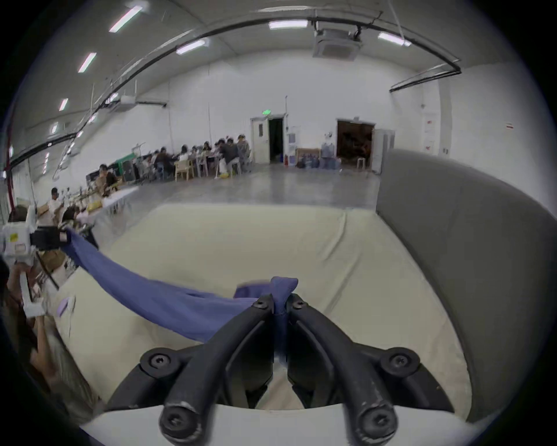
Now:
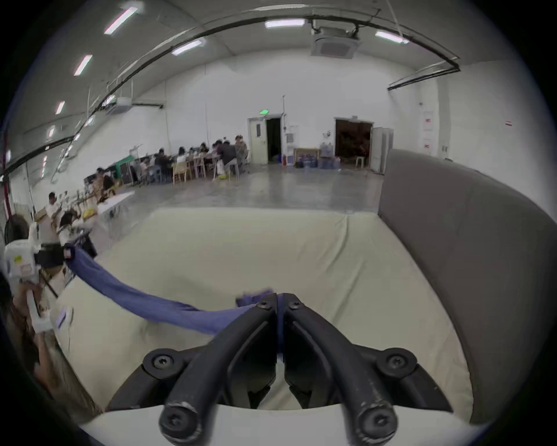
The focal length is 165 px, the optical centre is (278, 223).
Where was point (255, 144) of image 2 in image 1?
[257, 144]
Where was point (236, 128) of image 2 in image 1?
[239, 128]
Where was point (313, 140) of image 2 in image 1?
[315, 140]
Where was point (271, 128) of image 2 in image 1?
[273, 128]
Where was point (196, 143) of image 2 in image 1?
[199, 142]
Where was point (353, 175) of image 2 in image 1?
[354, 176]
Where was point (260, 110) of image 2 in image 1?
[263, 111]
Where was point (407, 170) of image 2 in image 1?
[403, 168]
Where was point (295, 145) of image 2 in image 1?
[297, 145]
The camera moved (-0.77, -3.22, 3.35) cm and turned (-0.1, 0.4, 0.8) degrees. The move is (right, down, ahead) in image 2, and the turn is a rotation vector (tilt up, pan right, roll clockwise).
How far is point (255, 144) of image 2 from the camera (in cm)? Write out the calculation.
In image 1: (257, 144)
Lens distortion: too large to triangulate
Depth ≈ 645.4 cm
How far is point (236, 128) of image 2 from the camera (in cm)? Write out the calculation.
In image 1: (239, 128)
Lens distortion: too large to triangulate
Depth ≈ 608.8 cm
